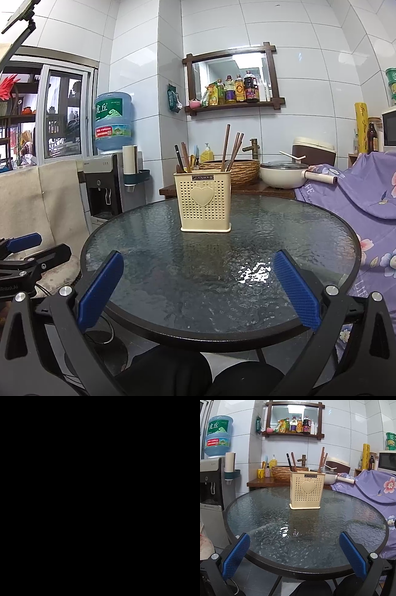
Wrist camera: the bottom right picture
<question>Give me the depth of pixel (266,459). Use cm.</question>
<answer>It's roughly 130.1 centimetres from the lens.</answer>
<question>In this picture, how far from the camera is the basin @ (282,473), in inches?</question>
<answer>I'd say 39.2 inches.</answer>
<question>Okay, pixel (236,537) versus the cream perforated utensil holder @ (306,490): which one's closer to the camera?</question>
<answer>Should be pixel (236,537).</answer>
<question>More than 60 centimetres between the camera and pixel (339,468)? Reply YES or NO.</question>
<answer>YES</answer>
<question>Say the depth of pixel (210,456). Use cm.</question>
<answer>Its depth is about 72.8 centimetres.</answer>
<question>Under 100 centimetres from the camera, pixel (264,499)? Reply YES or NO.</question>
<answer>YES</answer>
